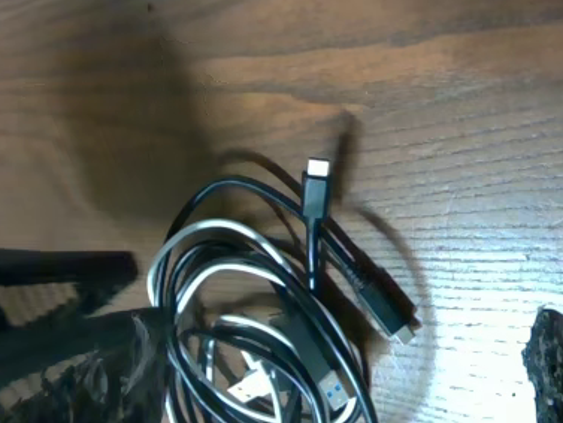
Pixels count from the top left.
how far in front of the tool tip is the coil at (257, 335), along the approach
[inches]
3.8 inches.
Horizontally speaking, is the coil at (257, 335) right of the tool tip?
No.
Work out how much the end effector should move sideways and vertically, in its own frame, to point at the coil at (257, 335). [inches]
Left 1.4 inches / down 3.0 inches.
